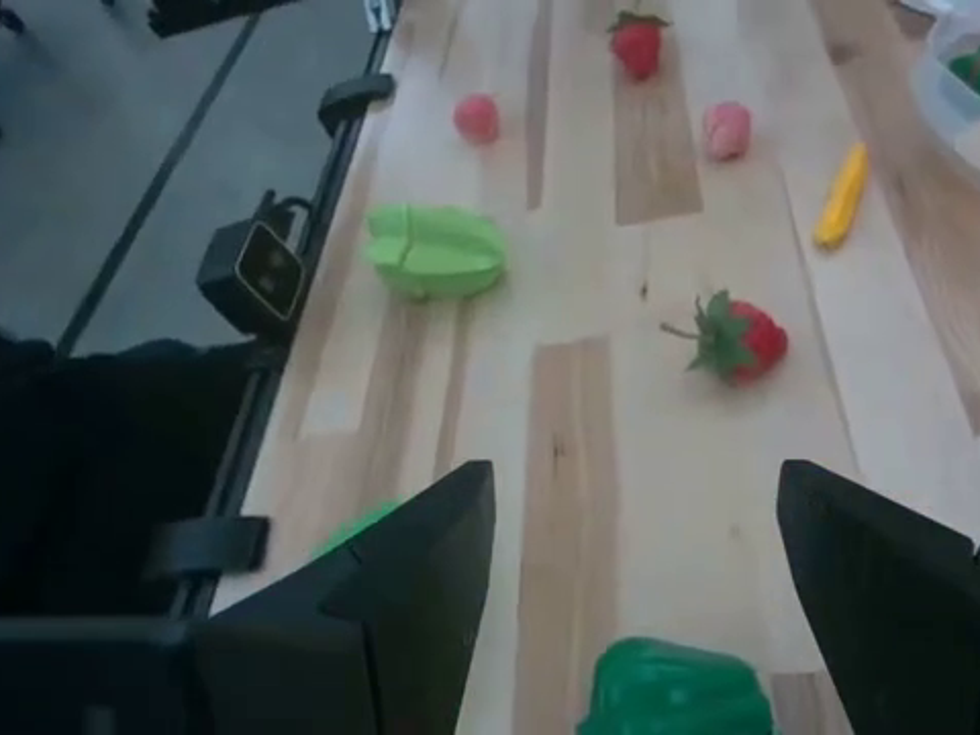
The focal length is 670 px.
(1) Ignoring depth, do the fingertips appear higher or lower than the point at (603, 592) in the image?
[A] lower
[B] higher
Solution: B
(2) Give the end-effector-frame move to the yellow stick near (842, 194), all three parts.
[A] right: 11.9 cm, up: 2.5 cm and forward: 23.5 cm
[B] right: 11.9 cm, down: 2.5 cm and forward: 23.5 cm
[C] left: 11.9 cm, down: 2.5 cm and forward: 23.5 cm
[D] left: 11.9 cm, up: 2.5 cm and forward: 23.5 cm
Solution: A
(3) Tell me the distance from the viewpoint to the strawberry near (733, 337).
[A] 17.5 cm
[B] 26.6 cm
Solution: B
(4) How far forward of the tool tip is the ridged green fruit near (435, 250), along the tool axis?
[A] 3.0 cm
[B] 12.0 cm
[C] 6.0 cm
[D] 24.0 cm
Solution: D
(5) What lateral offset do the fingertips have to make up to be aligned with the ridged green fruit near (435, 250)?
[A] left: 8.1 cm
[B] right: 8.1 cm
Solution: A
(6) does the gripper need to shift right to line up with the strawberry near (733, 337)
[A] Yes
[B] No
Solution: A
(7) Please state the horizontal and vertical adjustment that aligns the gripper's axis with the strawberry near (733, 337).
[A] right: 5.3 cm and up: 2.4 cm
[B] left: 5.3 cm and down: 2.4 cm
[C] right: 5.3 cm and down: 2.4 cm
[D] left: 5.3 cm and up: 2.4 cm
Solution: C
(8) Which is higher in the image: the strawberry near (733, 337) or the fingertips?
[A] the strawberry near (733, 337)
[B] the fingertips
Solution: A
